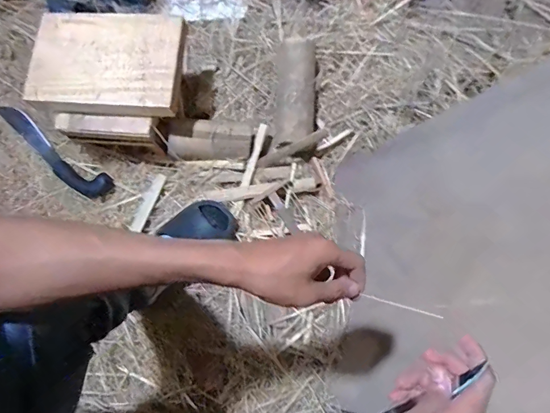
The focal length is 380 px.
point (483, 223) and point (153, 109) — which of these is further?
point (153, 109)

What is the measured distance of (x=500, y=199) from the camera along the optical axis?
0.550 meters

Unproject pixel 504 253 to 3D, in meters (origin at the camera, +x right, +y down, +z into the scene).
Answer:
(0.307, 0.063, 0.525)

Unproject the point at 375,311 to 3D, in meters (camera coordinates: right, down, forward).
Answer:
(0.173, 0.182, 0.669)

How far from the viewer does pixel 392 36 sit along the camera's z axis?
854 millimetres

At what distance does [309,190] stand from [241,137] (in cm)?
18.3

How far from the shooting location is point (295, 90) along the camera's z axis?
31.58 inches

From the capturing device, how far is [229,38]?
0.884 m

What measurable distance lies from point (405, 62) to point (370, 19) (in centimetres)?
14.4

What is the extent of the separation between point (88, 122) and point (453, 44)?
31.00 inches

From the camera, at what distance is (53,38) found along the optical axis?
703mm

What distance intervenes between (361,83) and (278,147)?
22.5 cm

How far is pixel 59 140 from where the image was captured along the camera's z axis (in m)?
0.834

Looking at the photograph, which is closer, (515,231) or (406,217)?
(515,231)

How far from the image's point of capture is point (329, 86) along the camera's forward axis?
852 mm

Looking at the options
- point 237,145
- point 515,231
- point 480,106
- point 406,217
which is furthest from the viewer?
point 237,145

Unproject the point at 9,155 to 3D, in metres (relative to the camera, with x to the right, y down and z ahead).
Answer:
(-0.589, -0.113, 0.826)

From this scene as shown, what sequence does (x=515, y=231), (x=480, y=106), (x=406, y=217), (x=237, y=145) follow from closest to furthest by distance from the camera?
(x=515, y=231), (x=480, y=106), (x=406, y=217), (x=237, y=145)

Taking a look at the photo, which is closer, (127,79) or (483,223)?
(483,223)

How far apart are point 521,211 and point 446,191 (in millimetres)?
118

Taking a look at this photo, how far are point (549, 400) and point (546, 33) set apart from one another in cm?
75.5

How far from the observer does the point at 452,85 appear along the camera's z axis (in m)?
0.827

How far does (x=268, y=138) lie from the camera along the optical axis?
82.4 centimetres
